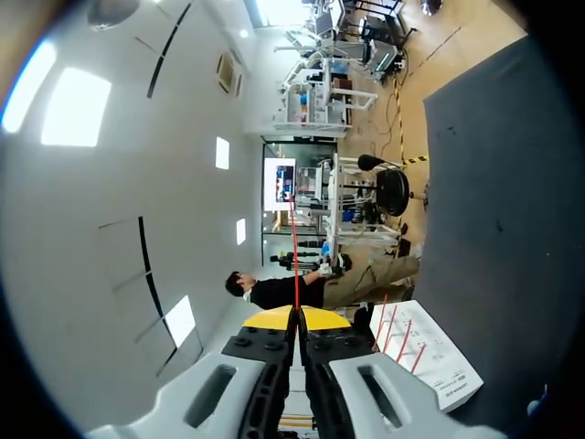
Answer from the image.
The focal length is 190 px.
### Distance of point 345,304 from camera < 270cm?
Yes

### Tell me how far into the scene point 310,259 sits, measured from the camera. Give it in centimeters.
461.2cm

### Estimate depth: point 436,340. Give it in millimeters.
222mm

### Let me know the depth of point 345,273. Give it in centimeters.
141.3cm

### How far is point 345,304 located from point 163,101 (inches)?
108.9in

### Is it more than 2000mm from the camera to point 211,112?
Yes

